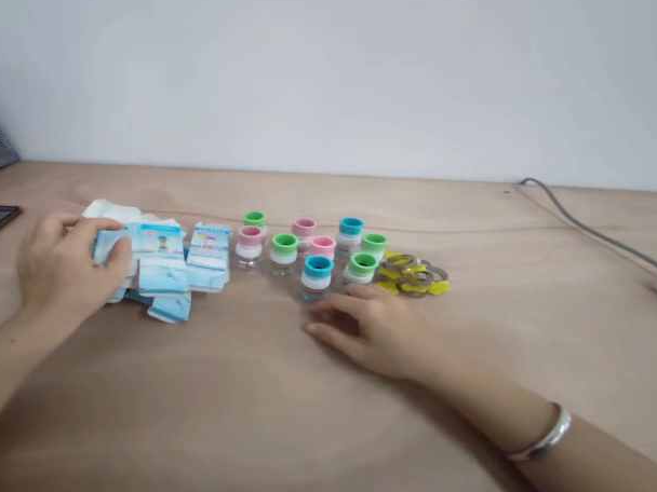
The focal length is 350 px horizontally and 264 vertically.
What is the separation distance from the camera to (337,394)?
311 millimetres

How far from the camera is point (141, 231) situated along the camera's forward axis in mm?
341

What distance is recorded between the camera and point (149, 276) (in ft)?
0.993

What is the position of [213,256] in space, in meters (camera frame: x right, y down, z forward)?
(-0.123, 0.016, 0.361)

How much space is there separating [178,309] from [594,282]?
49.9 centimetres

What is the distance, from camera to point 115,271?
10.59 inches

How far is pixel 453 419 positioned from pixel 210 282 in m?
0.236

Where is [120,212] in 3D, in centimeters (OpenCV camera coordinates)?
(-24.5, -4.8, 36.9)

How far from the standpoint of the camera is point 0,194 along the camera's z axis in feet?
1.409

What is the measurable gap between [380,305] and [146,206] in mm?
377

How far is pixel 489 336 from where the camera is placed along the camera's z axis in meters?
0.415

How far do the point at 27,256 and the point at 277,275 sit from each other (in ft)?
0.816

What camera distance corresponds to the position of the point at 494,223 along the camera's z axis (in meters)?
0.634

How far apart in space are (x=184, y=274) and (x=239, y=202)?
246mm

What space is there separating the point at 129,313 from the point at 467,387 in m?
0.293

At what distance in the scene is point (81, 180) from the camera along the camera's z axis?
493mm

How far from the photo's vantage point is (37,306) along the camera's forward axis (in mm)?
229

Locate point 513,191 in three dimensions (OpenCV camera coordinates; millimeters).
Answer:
(346, -145, 744)
